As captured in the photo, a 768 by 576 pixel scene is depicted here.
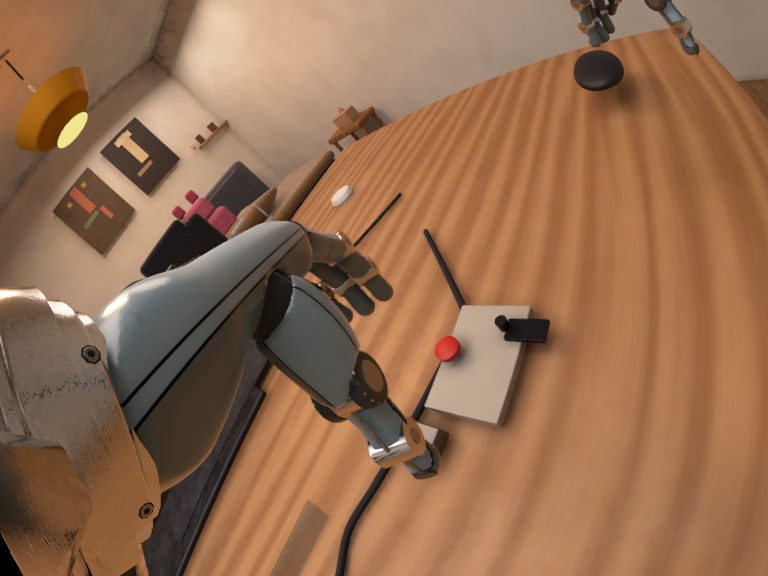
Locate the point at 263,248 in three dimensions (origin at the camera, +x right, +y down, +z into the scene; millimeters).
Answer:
(-41, -13, 108)

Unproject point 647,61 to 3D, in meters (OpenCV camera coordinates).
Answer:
(0.681, -0.585, 0.527)

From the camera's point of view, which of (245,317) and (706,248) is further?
(706,248)

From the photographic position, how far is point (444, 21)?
1.71 metres

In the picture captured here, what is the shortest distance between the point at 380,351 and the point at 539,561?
1.361 ft

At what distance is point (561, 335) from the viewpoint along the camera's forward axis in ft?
1.23

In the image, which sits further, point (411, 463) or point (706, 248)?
point (706, 248)

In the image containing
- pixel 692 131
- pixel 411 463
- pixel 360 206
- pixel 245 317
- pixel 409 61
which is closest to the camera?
pixel 245 317

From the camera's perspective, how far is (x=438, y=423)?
416 mm

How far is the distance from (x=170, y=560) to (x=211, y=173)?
3.87 m

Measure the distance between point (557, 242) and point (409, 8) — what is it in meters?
2.21

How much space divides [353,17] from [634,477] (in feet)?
9.11

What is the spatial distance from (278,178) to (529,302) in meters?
4.22

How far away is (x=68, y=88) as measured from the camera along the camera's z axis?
98.2cm

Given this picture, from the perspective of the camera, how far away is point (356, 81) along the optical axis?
242.5 cm

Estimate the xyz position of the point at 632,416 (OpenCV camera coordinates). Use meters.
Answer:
(0.257, 0.133, 0.261)

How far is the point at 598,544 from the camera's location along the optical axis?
20.5cm

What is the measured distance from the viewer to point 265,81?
2.72m

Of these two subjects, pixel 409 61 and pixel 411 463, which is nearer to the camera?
pixel 411 463

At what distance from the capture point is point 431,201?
2.514 feet

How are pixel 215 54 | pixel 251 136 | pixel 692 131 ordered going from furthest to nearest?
pixel 251 136 > pixel 215 54 > pixel 692 131

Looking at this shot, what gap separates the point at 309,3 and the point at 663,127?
2602 mm

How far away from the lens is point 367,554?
34.4 centimetres
